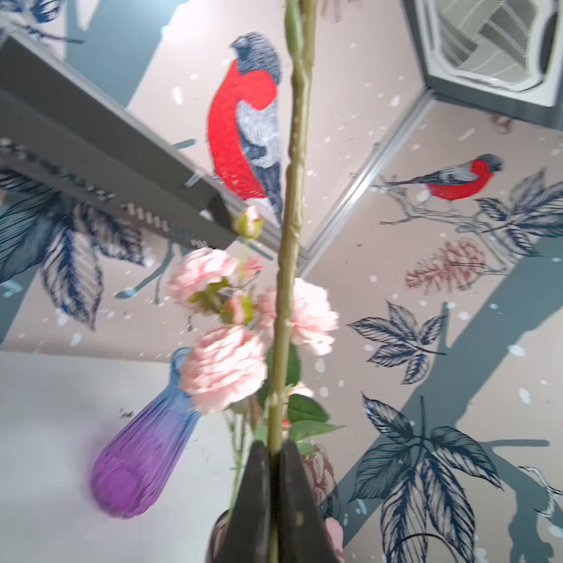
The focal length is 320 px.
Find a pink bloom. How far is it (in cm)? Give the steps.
Position in the image: (224, 368)
Endpoints: (181, 389), (263, 344)
Span in the image = √((263 − 181)² + (389 − 344)²) = 94 px
Real span ≈ 7.1 cm
Distance from the camera = focal length × real span / span in the image = 320 × 7.1 / 94 = 24.2 cm
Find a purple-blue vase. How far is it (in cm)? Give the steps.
Position in the image: (137, 462)
Endpoints: (133, 420), (180, 454)
Span in the image = √((180 − 133)² + (454 − 420)²) = 58 px
Real span ≈ 8.1 cm
Distance from the camera = focal length × real span / span in the image = 320 × 8.1 / 58 = 44.7 cm
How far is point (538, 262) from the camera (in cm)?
61.7
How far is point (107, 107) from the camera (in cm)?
41.3
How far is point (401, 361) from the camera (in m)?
0.716
